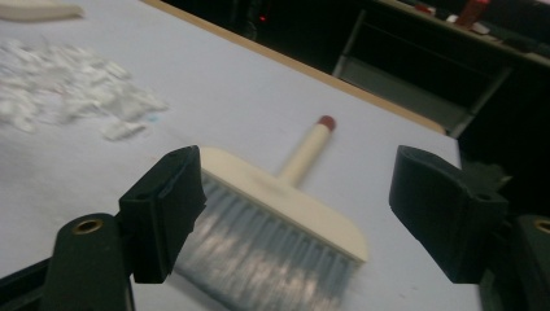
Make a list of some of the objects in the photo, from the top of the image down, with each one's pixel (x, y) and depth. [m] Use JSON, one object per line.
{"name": "red object", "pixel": [327, 121], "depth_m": 0.356}
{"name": "cream plastic handle", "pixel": [293, 170], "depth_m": 0.278}

